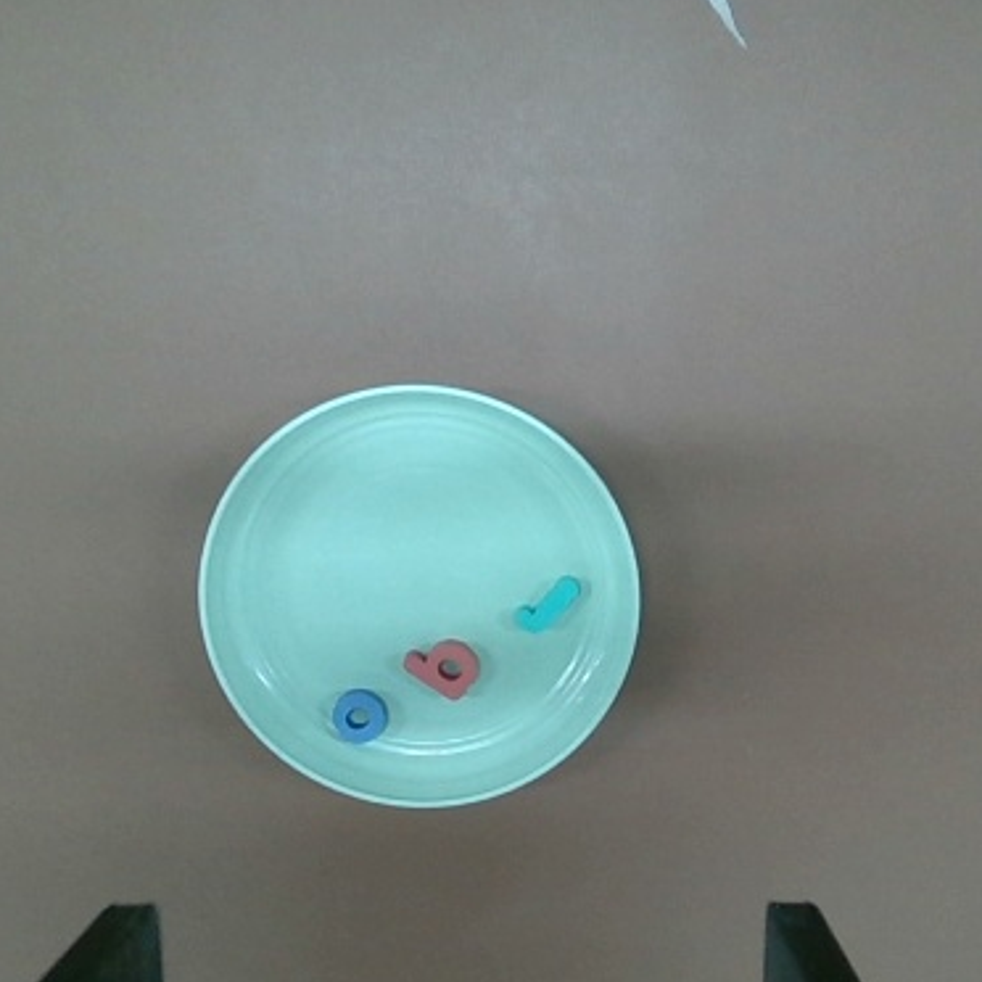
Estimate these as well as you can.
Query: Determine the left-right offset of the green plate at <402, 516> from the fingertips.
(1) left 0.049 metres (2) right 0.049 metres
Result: 1
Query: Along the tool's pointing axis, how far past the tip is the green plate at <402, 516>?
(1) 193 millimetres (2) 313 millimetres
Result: 2
